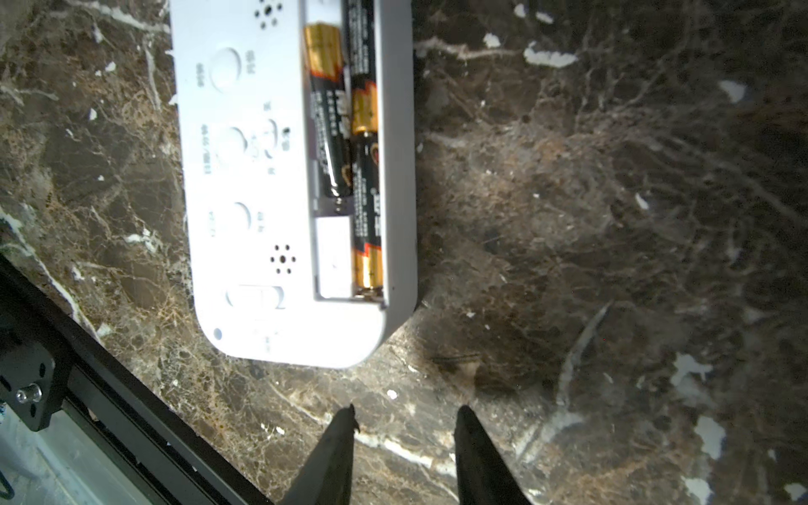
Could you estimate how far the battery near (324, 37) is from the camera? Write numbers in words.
Eight centimetres
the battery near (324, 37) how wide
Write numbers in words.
One centimetre
